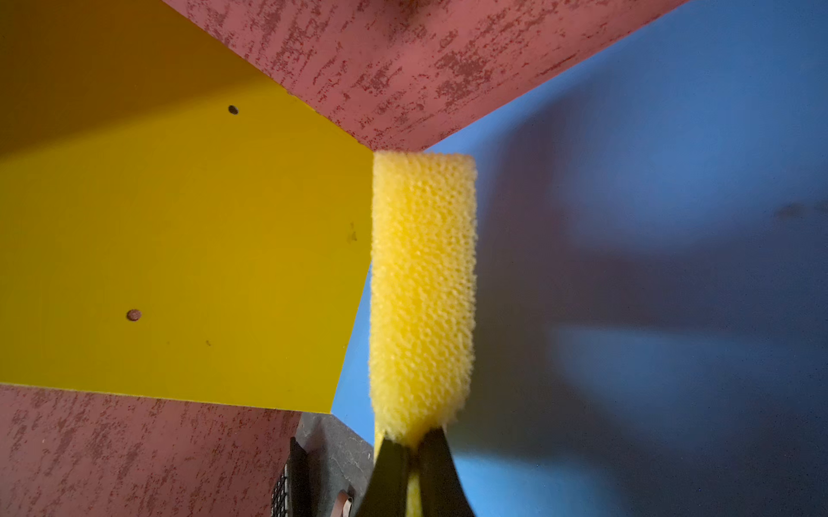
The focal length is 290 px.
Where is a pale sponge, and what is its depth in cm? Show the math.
Location: (424, 230)
Edge pixels: (371, 300), (474, 302)
Apparent size = sqrt((474 - 371)^2 + (302 - 300)^2) = 103 px
True size ≈ 2.7 cm
Distance = focal length * true size / apparent size = 290 * 2.7 / 103 = 7.6 cm
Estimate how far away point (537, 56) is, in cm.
26.8
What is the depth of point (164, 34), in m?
0.173
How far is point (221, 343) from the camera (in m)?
0.176
